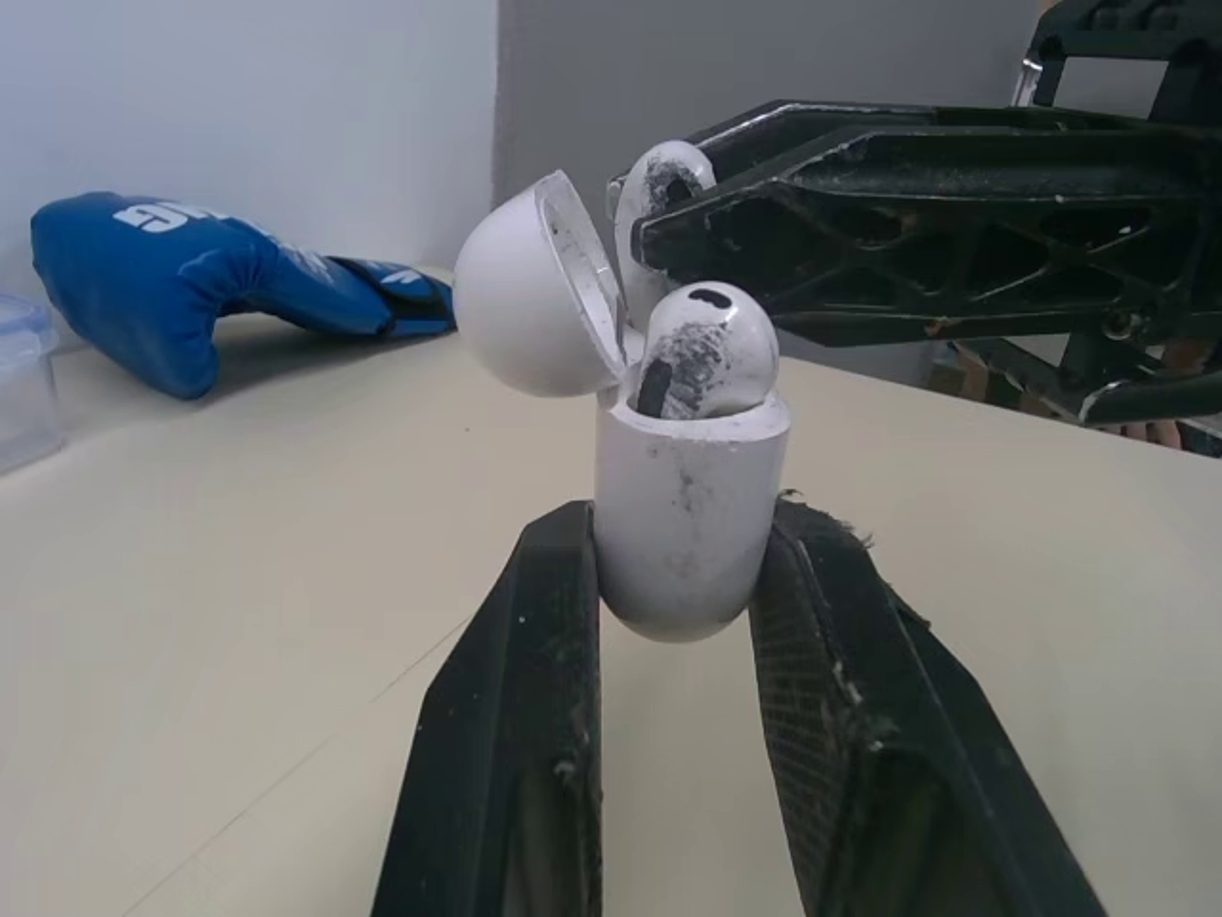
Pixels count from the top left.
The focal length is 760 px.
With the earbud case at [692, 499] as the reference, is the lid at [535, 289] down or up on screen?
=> up
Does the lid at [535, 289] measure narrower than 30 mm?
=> yes
